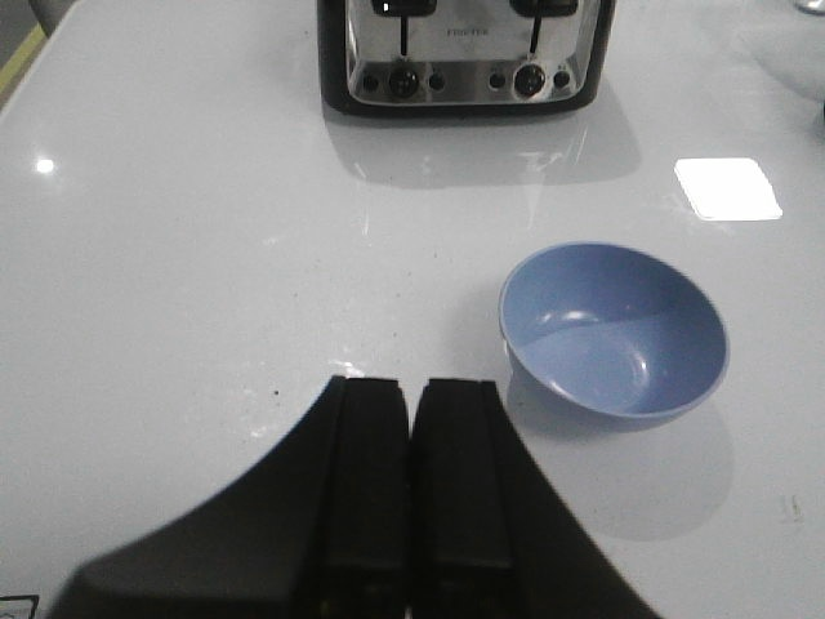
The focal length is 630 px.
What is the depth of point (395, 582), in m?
0.07
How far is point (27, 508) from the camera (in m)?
0.35
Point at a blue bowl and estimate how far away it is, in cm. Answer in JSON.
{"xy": [614, 332], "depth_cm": 43.6}
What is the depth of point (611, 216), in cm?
52.6
